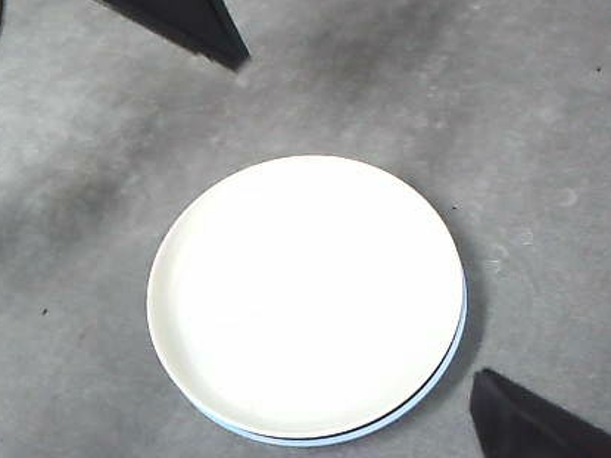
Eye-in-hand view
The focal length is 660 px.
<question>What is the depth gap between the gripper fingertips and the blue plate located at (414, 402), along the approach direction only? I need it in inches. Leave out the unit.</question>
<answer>8.5</answer>
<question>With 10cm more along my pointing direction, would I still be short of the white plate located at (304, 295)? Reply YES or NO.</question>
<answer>YES</answer>
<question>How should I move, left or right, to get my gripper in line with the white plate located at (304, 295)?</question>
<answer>right</answer>
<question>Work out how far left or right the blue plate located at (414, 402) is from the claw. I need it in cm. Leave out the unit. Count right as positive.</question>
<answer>+10.7</answer>
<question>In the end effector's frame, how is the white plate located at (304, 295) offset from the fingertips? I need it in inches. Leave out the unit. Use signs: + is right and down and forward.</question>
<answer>+2.1, +5.2, +11.9</answer>
